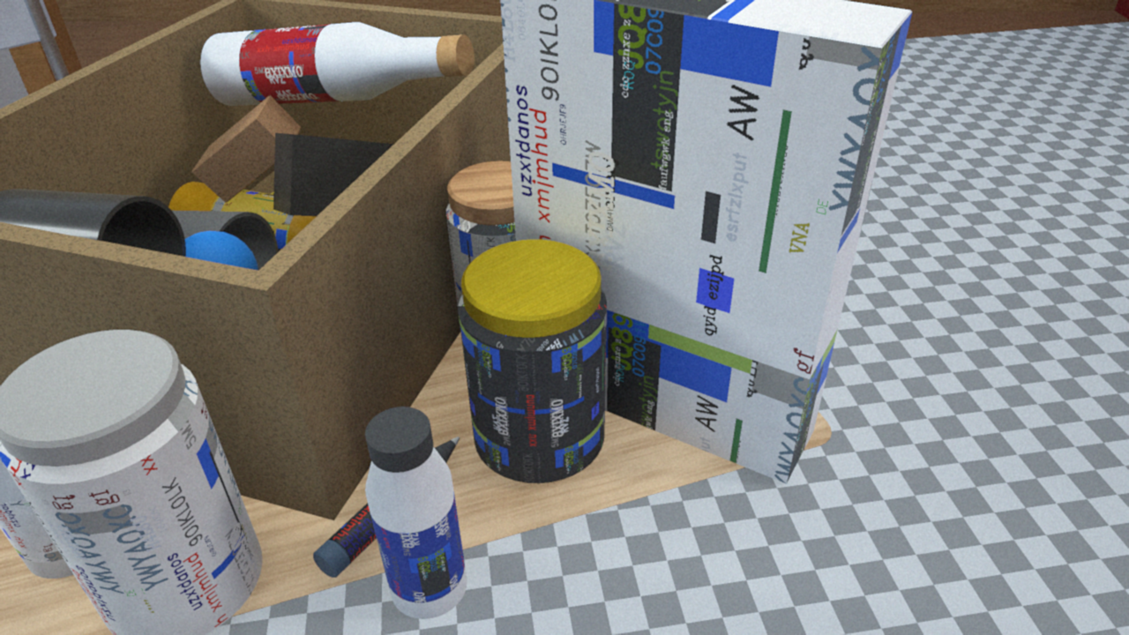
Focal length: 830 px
Identify whichever of point (x=494, y=329) and the bottle at (x=325, y=63) lies farther from the camera. The bottle at (x=325, y=63)
What distance separates the box at (x=244, y=150) from the camera? Approx. 25.8 inches
Is the jar at (x=130, y=482) less than 7.1 inches from the camera? Write 1 for yes and 0 for no. 0
Tell me the distance from the viewpoint to point (x=328, y=237). Approx. 17.1 inches
I'd like to know which is nearer the camera: point (x=762, y=18) or point (x=850, y=327). Point (x=762, y=18)
Need depth of point (x=265, y=186) from the camera. Approx. 32.3 inches
Find the depth of point (x=253, y=280). Approx. 15.7 inches
